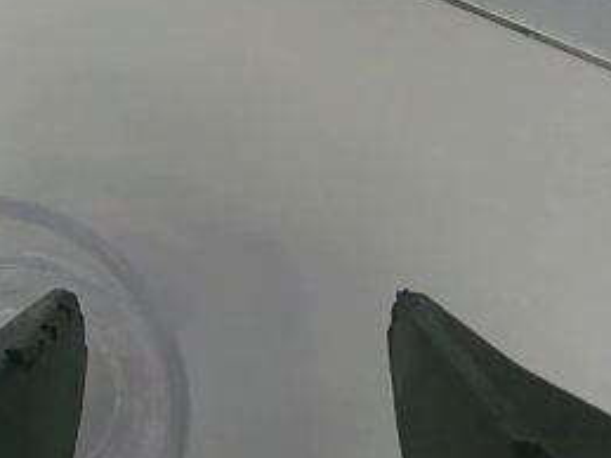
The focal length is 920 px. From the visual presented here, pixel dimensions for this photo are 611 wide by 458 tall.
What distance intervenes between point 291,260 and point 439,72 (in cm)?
6.1

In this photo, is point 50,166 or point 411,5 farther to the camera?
point 411,5

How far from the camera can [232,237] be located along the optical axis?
0.212 m

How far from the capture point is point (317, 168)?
0.219m

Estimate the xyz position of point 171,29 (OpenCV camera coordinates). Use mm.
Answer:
(-33, -49, 223)

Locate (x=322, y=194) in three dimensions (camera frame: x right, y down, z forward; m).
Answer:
(0.004, -0.008, 0.217)

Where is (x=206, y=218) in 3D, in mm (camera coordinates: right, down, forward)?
(-23, -3, 212)

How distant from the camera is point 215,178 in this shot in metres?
0.215

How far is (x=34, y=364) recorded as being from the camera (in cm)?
11.2

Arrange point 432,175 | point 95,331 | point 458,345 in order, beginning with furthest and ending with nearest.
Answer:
1. point 432,175
2. point 95,331
3. point 458,345

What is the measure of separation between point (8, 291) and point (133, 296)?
28mm

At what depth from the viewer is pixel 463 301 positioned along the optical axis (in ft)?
0.705

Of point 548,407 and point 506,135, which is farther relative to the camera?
point 506,135

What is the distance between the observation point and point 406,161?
0.729ft

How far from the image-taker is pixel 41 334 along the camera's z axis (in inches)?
4.71

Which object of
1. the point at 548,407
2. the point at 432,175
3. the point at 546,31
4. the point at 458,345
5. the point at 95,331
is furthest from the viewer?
the point at 546,31

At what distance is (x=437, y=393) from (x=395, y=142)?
0.112 metres

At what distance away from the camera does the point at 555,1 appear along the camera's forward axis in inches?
9.93

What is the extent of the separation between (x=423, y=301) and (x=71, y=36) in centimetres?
12.3

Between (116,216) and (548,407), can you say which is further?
(116,216)

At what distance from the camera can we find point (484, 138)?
0.743 feet

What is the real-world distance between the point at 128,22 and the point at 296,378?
95mm

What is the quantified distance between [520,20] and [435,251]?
7.3 cm
